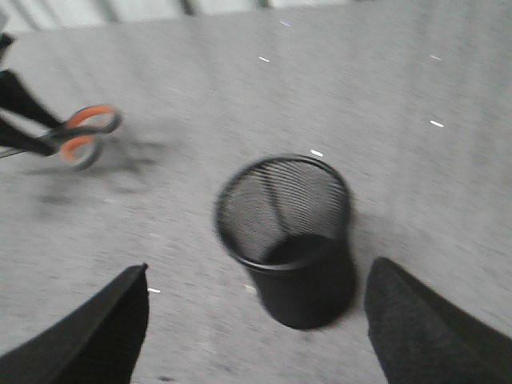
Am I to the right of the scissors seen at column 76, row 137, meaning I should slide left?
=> yes
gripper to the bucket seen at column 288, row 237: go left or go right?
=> right
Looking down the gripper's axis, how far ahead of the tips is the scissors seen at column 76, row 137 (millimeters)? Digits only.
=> 290
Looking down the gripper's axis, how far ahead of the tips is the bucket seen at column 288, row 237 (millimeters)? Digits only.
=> 192
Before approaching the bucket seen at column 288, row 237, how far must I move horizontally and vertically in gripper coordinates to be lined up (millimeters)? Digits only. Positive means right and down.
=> [27, 86]
